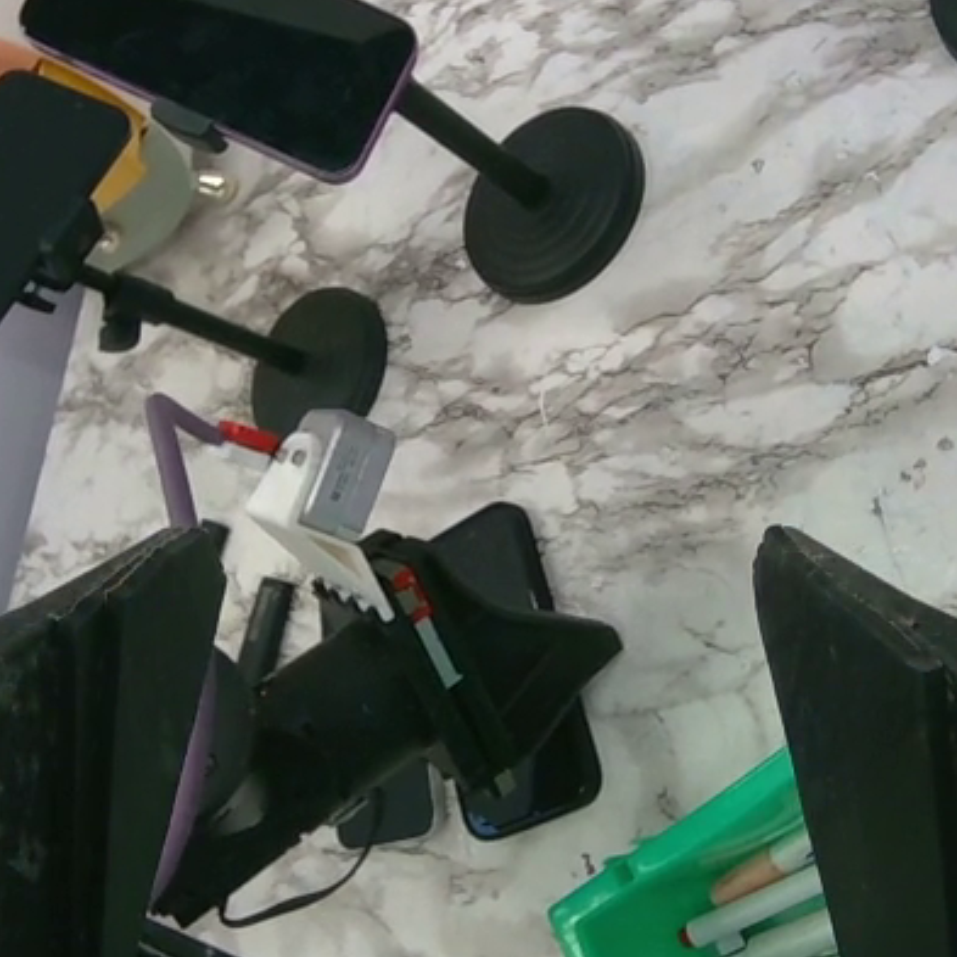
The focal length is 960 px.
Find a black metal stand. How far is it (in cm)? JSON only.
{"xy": [556, 191], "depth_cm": 51.0}
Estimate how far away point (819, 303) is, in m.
0.419
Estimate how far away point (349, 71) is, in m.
0.367
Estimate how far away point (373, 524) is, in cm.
54.8
